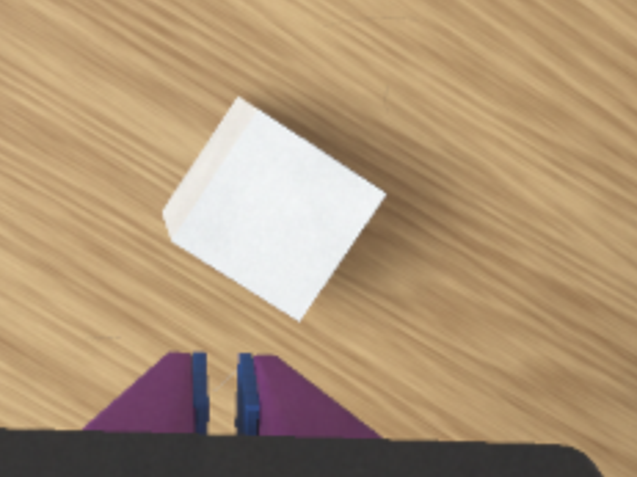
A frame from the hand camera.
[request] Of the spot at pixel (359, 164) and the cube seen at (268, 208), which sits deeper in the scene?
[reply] the spot at pixel (359, 164)
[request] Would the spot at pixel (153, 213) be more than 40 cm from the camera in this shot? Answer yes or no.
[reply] no
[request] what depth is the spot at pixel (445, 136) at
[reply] 33.3 cm
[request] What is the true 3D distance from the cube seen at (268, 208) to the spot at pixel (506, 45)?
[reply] 9.3 cm
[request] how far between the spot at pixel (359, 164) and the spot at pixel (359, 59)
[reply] 3.0 cm
